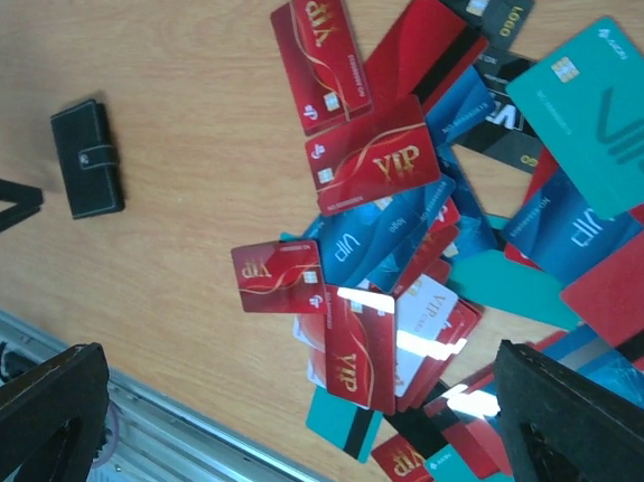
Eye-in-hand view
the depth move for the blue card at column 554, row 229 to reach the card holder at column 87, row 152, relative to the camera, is farther
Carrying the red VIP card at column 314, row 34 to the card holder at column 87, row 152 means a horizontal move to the left in the frame.
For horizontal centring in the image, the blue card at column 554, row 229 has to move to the left.
